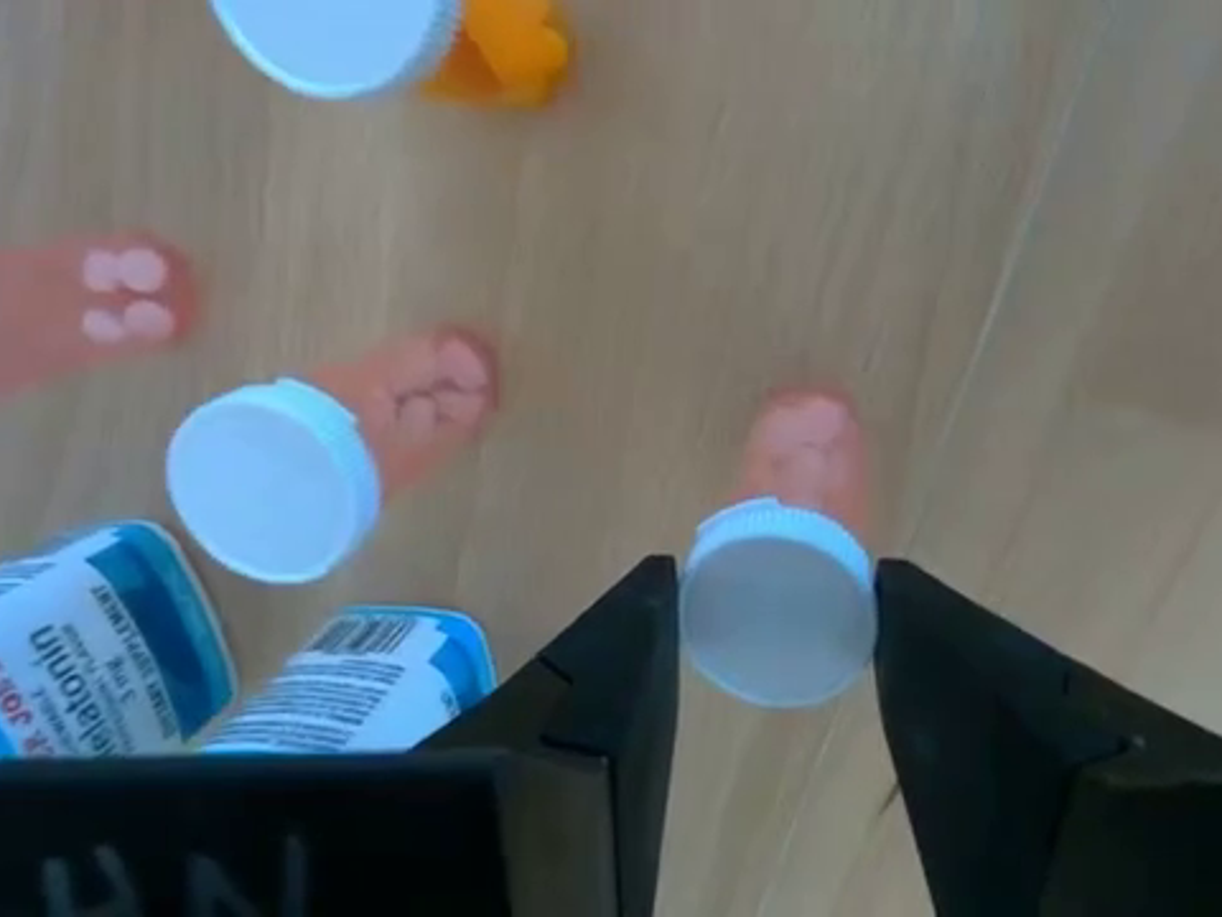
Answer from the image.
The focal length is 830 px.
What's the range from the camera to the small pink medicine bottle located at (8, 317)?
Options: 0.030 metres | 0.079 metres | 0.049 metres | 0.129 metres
0.129 metres
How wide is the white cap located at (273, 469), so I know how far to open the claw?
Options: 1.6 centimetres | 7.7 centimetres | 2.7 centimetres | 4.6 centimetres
2.7 centimetres
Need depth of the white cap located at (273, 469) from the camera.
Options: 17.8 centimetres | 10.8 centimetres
10.8 centimetres
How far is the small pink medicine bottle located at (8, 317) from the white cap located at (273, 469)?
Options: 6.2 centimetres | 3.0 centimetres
6.2 centimetres
